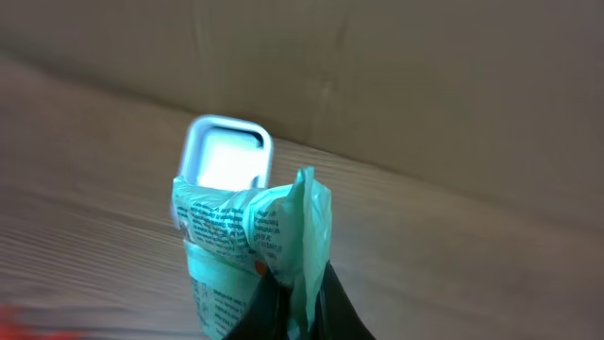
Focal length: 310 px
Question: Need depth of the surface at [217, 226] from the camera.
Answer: Depth: 10.4 cm.

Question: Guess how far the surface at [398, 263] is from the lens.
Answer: About 38.4 cm from the camera.

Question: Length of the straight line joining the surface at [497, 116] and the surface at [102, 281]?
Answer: It's about 44.0 cm.

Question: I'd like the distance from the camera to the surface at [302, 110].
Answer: Maybe 37.6 cm.

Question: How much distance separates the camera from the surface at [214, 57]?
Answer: Roughly 33.8 cm from the viewpoint.

